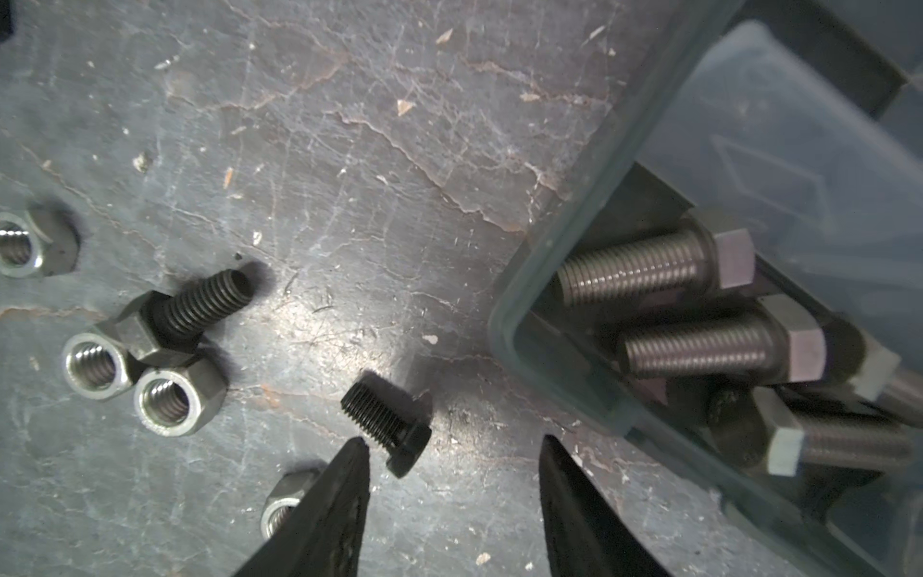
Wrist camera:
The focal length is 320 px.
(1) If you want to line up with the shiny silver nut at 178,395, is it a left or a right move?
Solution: Easy: left.
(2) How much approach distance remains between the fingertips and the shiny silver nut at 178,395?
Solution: 1.1 in from the fingertips.
